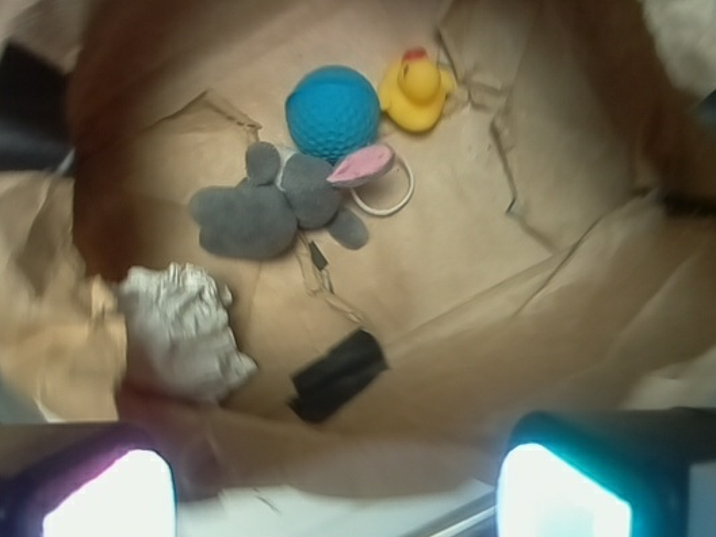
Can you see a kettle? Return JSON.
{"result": false}
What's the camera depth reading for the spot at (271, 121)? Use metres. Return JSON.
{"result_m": 0.216}
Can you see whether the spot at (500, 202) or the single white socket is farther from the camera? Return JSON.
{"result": null}
